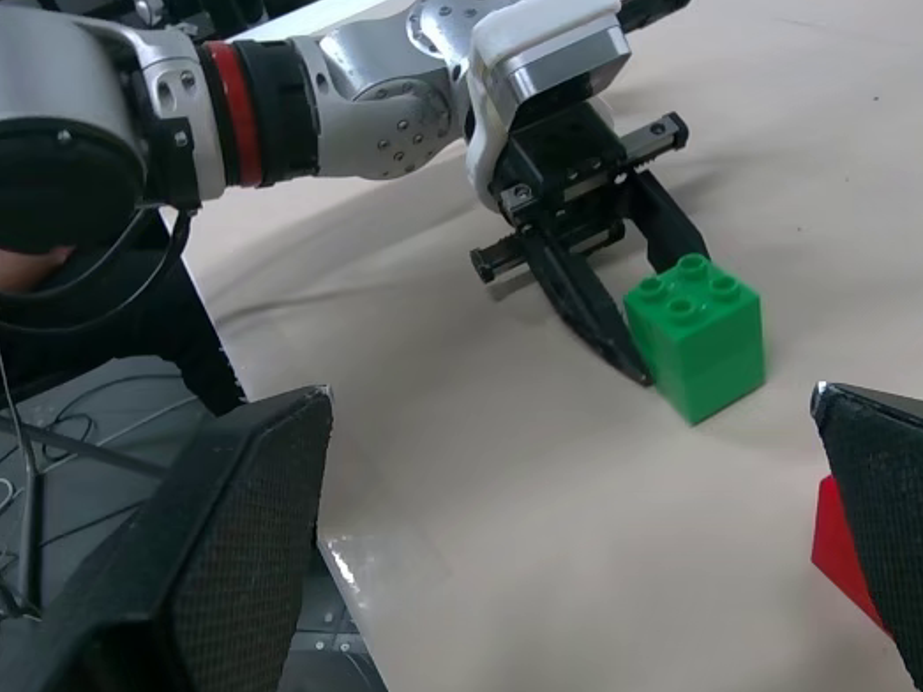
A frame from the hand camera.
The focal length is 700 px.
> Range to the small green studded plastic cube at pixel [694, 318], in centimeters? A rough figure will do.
20 cm
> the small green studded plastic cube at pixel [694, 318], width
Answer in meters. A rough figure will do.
0.04 m
